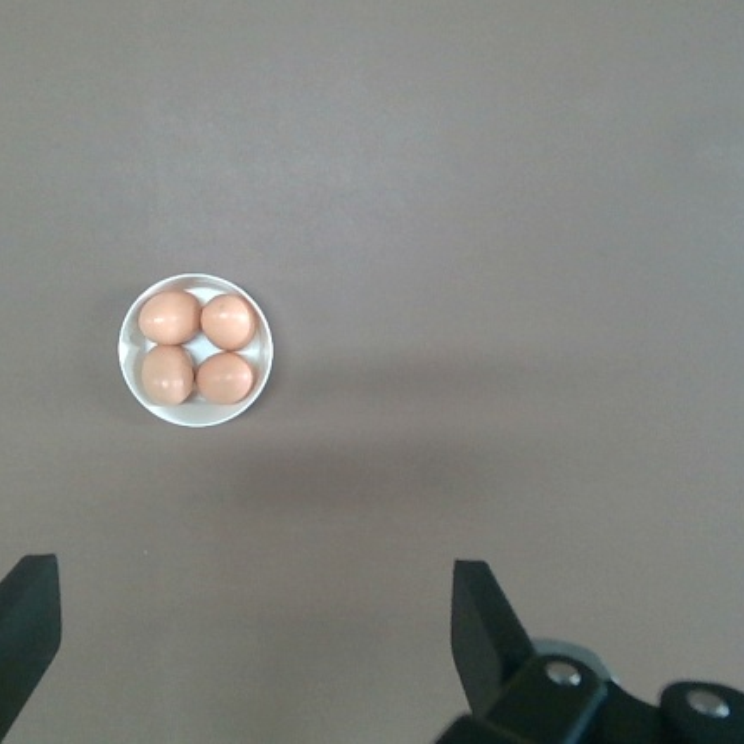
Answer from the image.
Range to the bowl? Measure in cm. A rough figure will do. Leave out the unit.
53
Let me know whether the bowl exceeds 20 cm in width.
no
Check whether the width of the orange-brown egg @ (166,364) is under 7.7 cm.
yes
